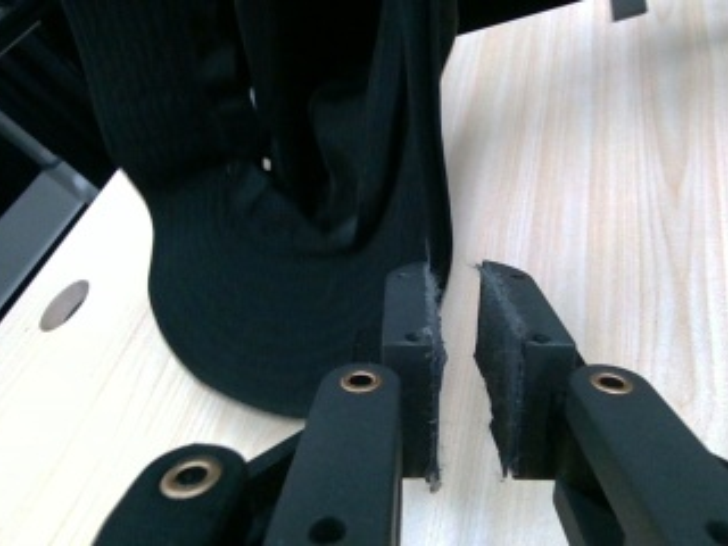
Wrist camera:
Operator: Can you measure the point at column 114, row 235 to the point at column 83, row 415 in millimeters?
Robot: Approximately 197 millimeters.
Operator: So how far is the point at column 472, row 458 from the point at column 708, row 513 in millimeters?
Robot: About 155 millimeters.
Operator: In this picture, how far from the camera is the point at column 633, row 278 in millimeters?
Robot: Roughly 204 millimeters.
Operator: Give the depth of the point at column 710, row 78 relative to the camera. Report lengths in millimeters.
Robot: 250 millimeters from the camera.
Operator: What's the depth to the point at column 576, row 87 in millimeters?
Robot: 295 millimeters from the camera.
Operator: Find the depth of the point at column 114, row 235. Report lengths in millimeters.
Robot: Around 472 millimeters.
